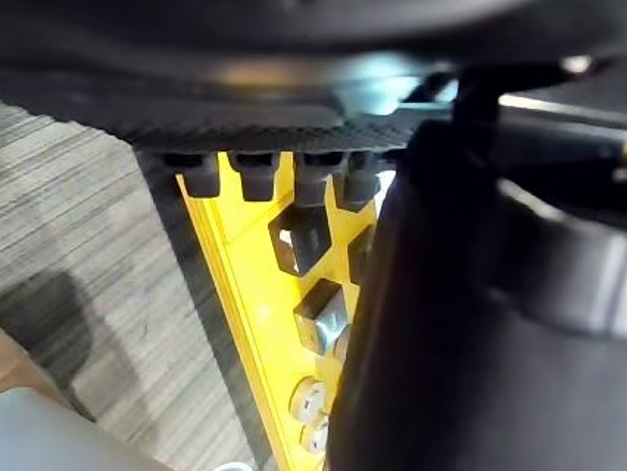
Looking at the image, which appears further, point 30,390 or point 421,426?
point 30,390

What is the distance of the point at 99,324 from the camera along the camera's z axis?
0.828 m

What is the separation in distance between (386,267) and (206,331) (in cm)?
109.6

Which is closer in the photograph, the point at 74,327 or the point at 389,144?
the point at 389,144

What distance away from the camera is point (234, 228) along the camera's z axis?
0.743 meters

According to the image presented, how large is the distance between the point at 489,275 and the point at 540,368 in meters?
0.010

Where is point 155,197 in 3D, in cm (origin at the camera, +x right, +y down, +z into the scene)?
(-31.5, -7.5, 85.8)

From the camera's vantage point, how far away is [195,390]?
1121 mm

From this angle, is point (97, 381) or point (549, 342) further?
point (97, 381)

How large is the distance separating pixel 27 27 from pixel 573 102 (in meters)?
0.059

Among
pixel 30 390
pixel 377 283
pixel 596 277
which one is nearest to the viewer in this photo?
pixel 596 277

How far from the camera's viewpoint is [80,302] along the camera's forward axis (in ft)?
2.565

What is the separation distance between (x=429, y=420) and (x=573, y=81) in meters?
0.042

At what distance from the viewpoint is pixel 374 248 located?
0.218 feet

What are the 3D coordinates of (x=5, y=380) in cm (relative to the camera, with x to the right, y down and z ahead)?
(-37.5, 17.7, 51.9)

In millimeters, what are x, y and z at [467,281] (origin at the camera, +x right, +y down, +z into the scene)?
(17, 5, 49)

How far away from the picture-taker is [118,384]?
2.963 ft

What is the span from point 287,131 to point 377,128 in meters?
0.015

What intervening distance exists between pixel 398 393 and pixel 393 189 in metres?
0.027

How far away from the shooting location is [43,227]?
694 mm

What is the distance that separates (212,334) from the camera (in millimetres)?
1122

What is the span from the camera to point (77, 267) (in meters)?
0.758

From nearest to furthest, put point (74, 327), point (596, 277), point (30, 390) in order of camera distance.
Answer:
1. point (596, 277)
2. point (30, 390)
3. point (74, 327)
